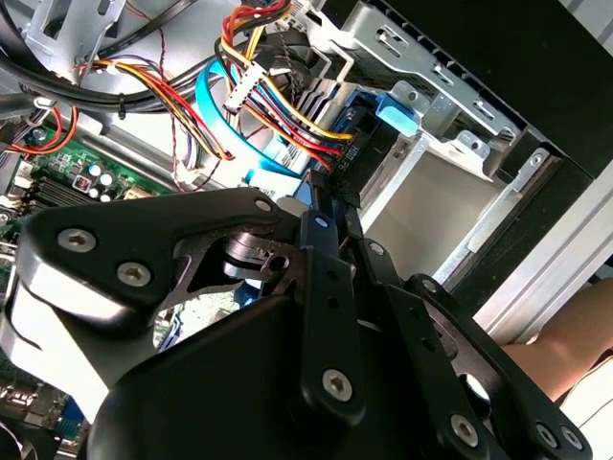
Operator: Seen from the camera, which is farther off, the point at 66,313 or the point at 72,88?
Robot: point at 72,88
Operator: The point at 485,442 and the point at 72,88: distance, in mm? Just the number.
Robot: 240
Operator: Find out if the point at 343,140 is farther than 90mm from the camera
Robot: Yes
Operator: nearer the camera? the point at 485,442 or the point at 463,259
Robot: point at 485,442
